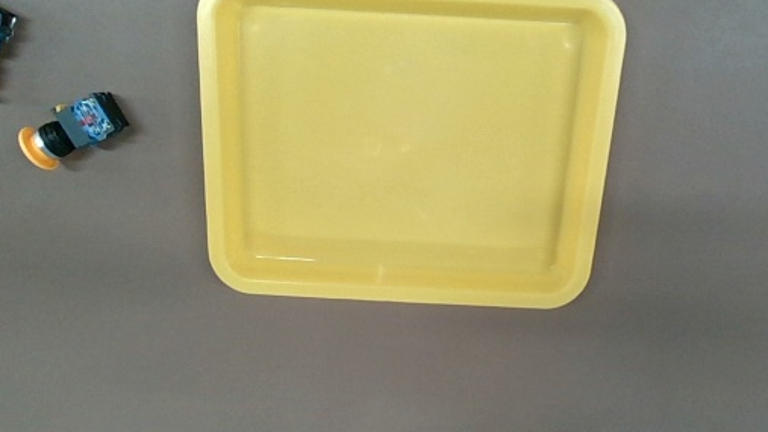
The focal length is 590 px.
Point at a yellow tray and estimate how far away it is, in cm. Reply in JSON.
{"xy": [406, 132], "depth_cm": 50.3}
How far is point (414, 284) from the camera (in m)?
0.53
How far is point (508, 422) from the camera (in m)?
0.59
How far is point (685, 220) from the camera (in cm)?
52.3
